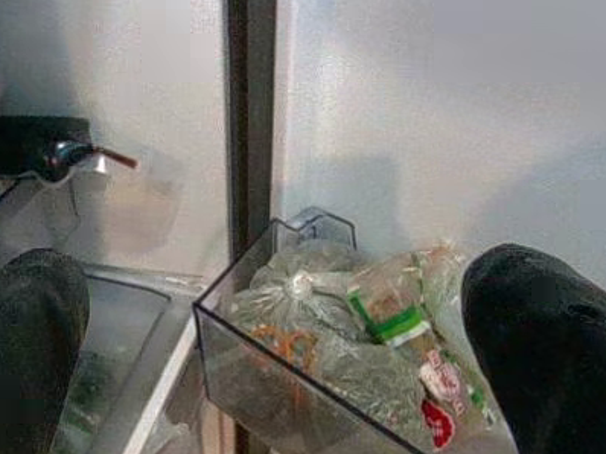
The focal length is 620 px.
[request] If you measured straight from the shelf seen at 255,392 to the surface at 149,320 with a ruler, what would you get? No need to be exact.
[reply] 16 cm
[request] Is the surface at 431,23 in front of the surface at 47,145, as seen from the camera? Write 1 for yes and 0 for no.
[reply] 1
[request] The shelf seen at 255,392 — depth? No need to be exact.
[reply] 36 cm
[request] Which sits closer to the camera, the surface at 445,166 or the surface at 149,320, in this frame?
[reply] the surface at 445,166
